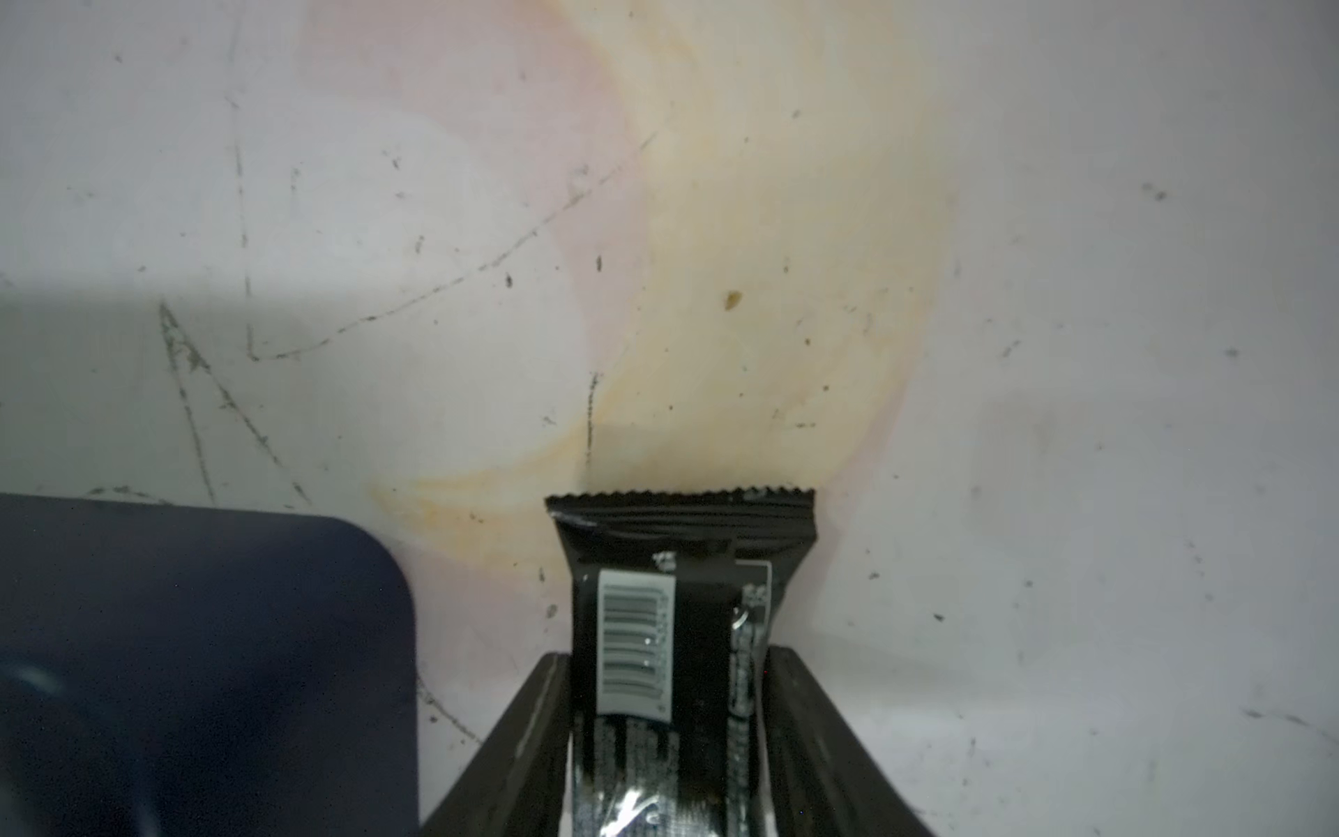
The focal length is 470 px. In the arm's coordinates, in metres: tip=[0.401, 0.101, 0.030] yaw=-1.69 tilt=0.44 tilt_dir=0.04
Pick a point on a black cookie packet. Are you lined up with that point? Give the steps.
Black cookie packet: pixel (681, 566)
Going straight down, the gripper lands at: (666, 678)
Offset right in the picture ≈ 0.003 m
Offset up in the picture ≈ 0.024 m
Picture right, in the arm's axes = (cos(yaw), sin(yaw)) = (cos(-1.69), sin(-1.69)) = (-0.119, -0.993)
Picture up, in the arm's axes = (-sin(yaw), cos(yaw)) = (0.993, -0.119)
Move = offset right × picture right + offset up × picture up = 0.003 × (-0.119, -0.993) + 0.024 × (0.993, -0.119) = (0.023, -0.006) m
Target = tip + move = (0.401, 0.101) + (0.023, -0.006) = (0.424, 0.095) m
Distance to move = √(0.023² + (-0.006)²) = 0.024 m
Lined up (within 0.02 m)? 0.024 ≥ 0.02, so no
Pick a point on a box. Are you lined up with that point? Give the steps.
Box: pixel (180, 653)
Going straight down, the gripper lands at: (666, 678)
Offset right in the picture ≈ -0.068 m
Offset up in the picture ≈ 0.018 m
Picture right, in the arm's axes = (cos(yaw), sin(yaw)) = (cos(-1.69), sin(-1.69)) = (-0.119, -0.993)
Picture up, in the arm's axes = (-sin(yaw), cos(yaw)) = (0.993, -0.119)
Move = offset right × picture right + offset up × picture up = -0.068 × (-0.119, -0.993) + 0.018 × (0.993, -0.119) = (0.026, 0.065) m
Target = tip + move = (0.401, 0.101) + (0.026, 0.065) = (0.427, 0.166) m
Distance to move = √(0.026² + 0.065²) = 0.070 m
Lined up (within 0.02 m)? 0.070 ≥ 0.02, so no
